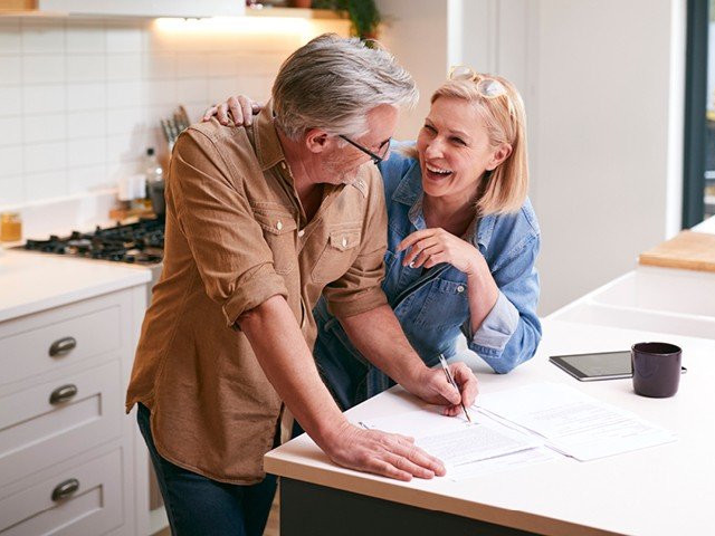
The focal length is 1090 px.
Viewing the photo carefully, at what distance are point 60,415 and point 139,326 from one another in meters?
0.38

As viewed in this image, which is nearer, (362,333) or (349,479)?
(349,479)

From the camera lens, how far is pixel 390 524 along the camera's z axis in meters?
1.72

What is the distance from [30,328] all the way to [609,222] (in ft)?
10.5

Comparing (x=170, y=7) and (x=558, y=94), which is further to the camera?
(x=558, y=94)

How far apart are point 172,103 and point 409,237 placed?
2.37 metres

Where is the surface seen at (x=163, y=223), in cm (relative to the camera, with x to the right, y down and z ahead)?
(-70, -16, 392)

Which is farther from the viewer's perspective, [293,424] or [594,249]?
[594,249]

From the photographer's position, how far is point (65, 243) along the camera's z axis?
357 cm

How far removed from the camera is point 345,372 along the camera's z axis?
2381 mm

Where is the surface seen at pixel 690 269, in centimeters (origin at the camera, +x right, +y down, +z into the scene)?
(103, 1, 336)

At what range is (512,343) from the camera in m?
2.17

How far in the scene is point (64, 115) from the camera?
3769mm

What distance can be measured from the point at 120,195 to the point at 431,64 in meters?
1.54

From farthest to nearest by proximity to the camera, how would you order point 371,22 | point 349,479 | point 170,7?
point 371,22
point 170,7
point 349,479

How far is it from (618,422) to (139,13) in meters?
2.18

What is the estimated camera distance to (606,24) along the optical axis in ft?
16.6

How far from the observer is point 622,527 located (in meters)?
1.52

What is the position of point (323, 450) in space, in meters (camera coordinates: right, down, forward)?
(-0.06, 0.30, 1.78)

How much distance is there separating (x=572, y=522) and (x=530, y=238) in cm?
80

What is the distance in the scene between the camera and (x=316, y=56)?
1.79 meters

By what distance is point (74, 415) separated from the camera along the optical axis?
308 centimetres

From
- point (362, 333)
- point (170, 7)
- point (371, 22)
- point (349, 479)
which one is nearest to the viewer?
point (349, 479)
